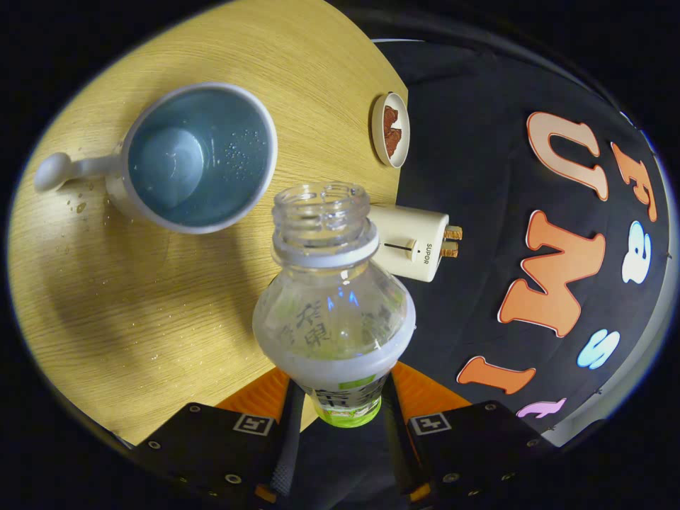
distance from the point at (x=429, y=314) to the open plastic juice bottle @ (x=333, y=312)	64 cm.
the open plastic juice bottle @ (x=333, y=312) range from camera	7 cm.
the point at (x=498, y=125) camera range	45 cm.
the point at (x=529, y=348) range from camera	47 cm.
